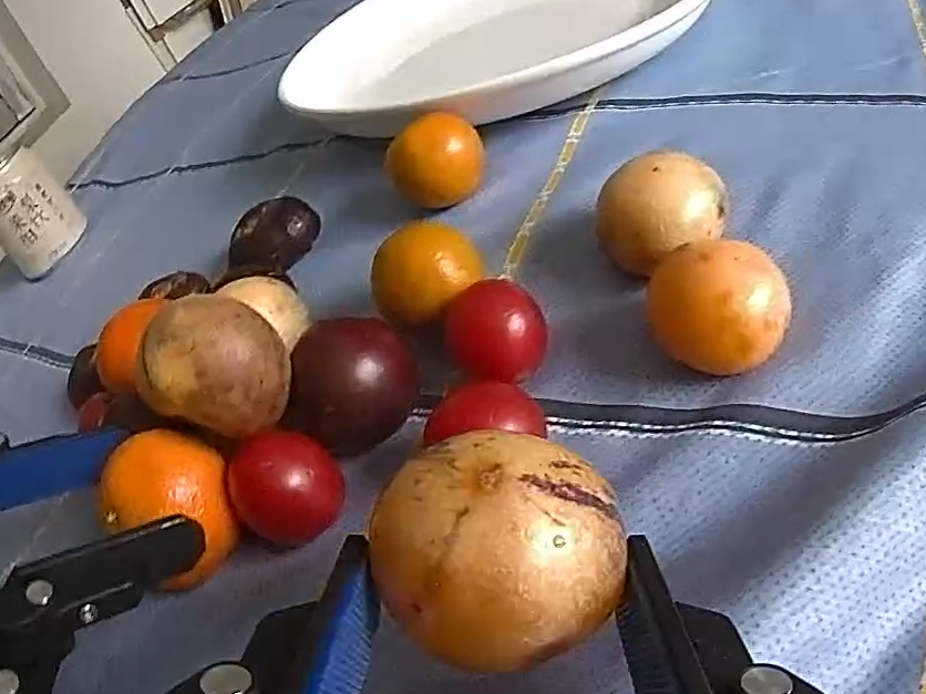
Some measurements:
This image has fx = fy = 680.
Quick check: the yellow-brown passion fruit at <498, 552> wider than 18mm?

Yes.

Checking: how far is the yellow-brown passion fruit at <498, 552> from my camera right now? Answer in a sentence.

The depth is 104mm.

